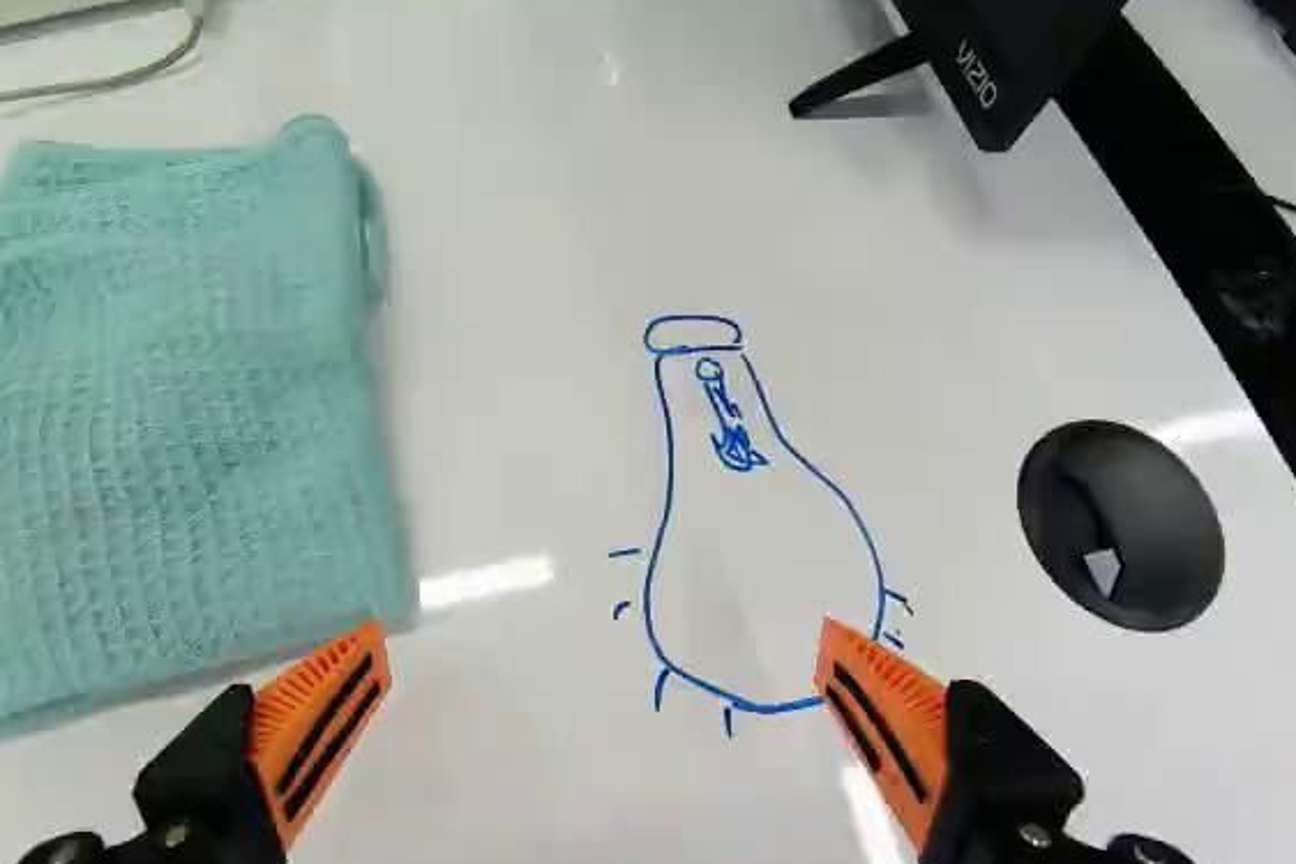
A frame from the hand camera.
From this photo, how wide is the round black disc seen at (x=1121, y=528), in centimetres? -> 9.0
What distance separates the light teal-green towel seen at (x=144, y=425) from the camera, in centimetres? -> 19.3
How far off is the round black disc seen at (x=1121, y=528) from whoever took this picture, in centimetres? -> 22.2
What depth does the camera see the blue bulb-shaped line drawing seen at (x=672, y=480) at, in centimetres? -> 22.3
